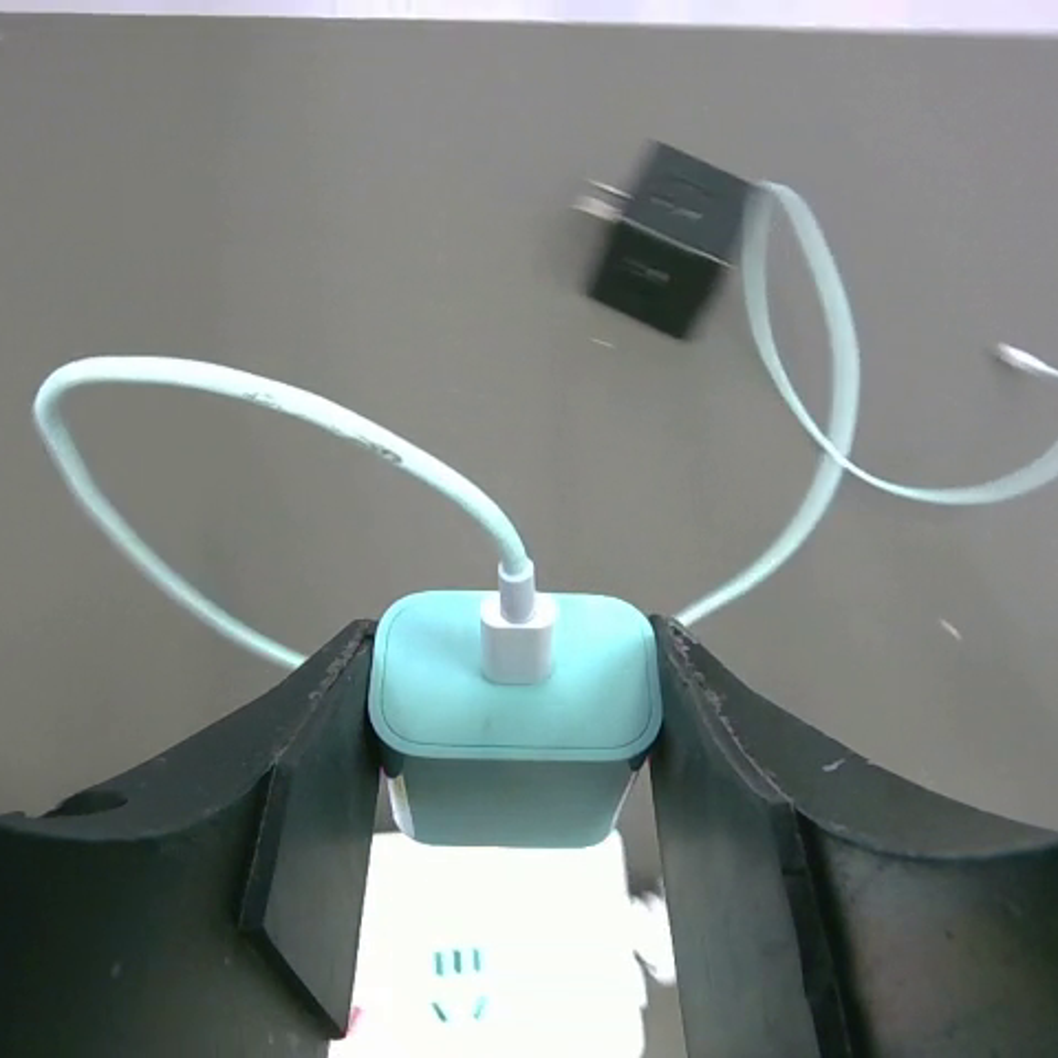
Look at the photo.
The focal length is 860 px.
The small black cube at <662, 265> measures 2 inches across.
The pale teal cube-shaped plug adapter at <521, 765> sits 5 inches from the camera.
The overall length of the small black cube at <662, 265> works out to 3 inches.
